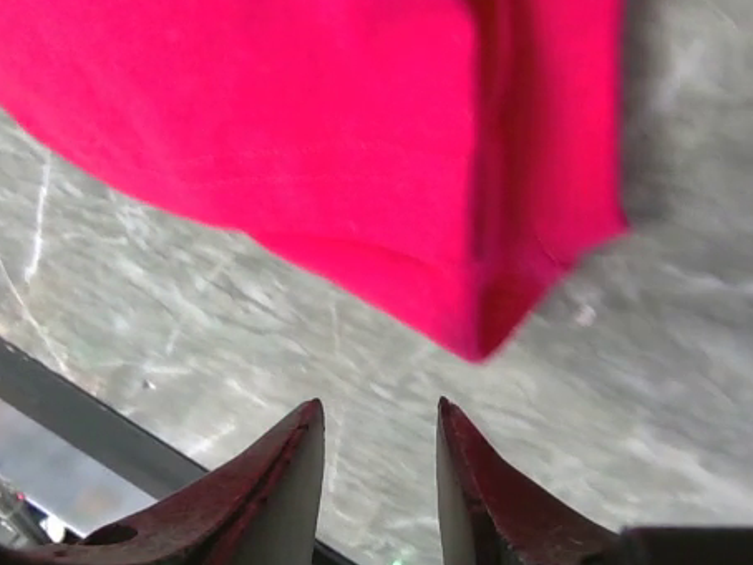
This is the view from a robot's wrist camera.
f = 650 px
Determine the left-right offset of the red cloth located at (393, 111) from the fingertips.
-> 0.4 cm right
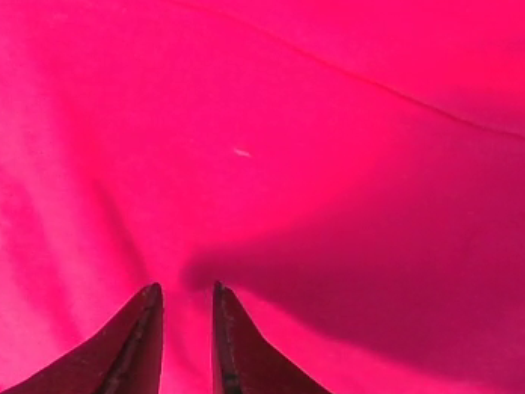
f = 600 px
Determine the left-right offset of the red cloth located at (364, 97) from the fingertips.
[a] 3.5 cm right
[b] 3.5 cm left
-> [a] 3.5 cm right
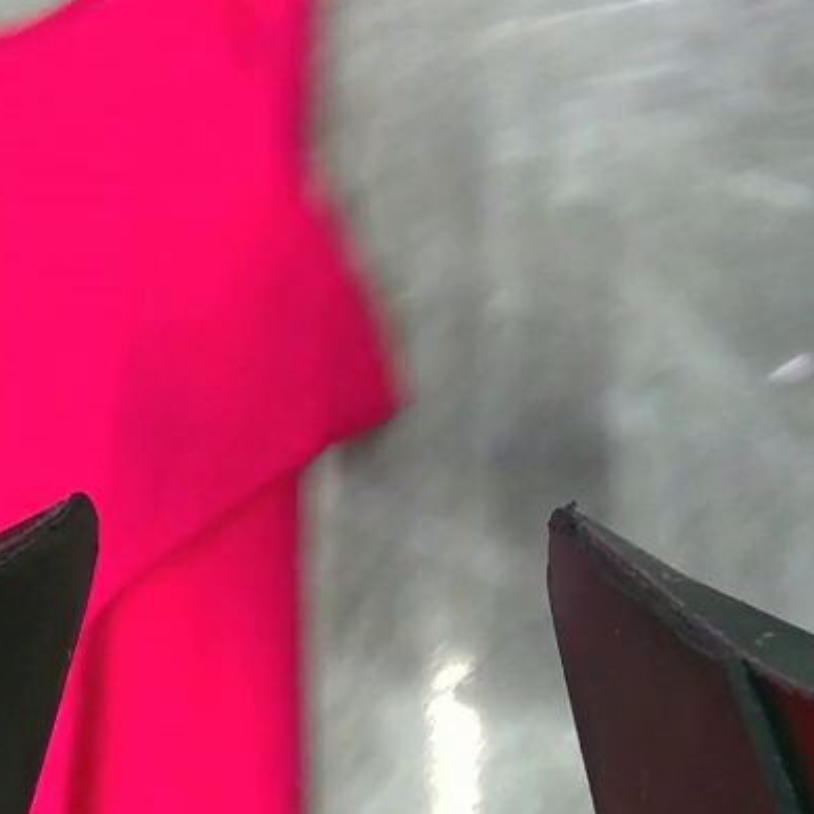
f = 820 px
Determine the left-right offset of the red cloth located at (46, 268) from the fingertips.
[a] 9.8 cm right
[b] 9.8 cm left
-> [b] 9.8 cm left
